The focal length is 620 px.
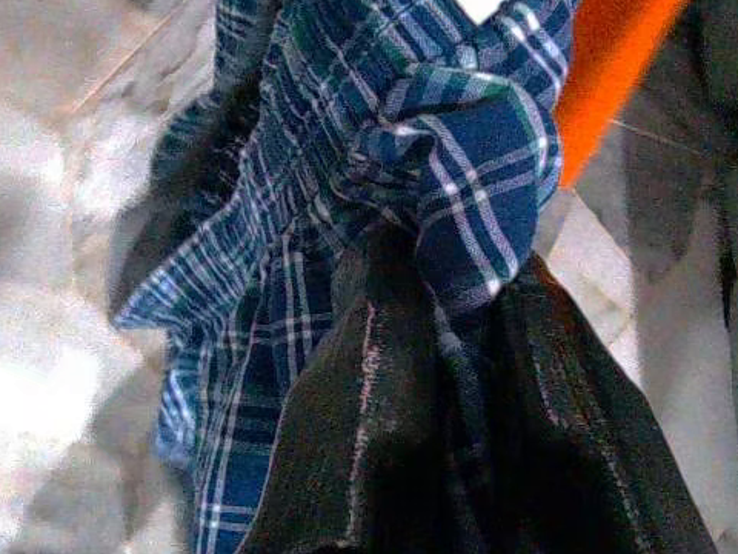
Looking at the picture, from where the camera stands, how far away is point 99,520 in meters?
0.653

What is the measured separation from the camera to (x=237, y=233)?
5.57 inches

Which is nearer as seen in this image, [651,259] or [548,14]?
[548,14]

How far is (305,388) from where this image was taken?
0.217ft

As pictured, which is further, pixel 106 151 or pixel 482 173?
pixel 106 151

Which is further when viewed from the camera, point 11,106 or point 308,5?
point 11,106

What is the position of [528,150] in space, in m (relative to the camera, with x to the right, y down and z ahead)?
(0.020, -0.016, 0.078)

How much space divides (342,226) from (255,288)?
0.034m

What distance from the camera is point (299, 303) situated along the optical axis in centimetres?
11.3

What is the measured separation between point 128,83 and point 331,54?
0.796 meters

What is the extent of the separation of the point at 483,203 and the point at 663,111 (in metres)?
0.999

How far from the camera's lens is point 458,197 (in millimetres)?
75

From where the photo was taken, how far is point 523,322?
69 mm

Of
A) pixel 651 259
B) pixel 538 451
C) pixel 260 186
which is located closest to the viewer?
pixel 538 451

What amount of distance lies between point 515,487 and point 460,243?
0.028m

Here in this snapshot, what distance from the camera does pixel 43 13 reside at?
821 mm

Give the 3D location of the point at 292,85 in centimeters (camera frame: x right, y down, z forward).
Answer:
(-1.4, -3.6, 11.5)

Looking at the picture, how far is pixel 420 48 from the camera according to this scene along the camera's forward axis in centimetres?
9.0

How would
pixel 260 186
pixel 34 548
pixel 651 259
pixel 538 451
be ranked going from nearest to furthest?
1. pixel 538 451
2. pixel 260 186
3. pixel 34 548
4. pixel 651 259

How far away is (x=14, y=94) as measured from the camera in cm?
77.8

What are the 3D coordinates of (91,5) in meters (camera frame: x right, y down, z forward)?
(-0.375, -0.367, 0.834)

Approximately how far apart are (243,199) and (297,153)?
0.088ft

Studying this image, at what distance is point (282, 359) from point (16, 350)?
0.682m
